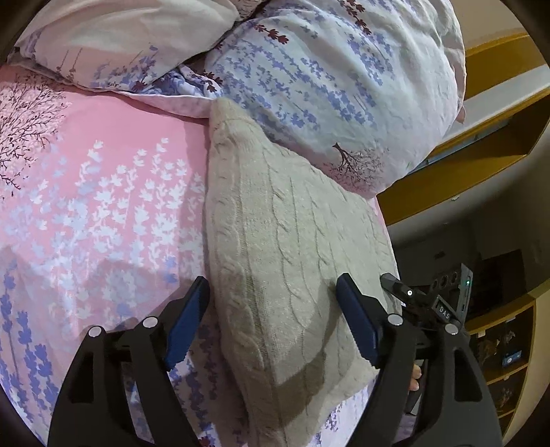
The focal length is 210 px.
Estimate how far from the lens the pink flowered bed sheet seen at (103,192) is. 0.091 meters
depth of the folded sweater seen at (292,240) 0.118 meters
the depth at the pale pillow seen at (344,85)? 0.165 meters
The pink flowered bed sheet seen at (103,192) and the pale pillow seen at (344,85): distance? 0.213 meters
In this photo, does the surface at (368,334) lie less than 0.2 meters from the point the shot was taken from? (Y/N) Y
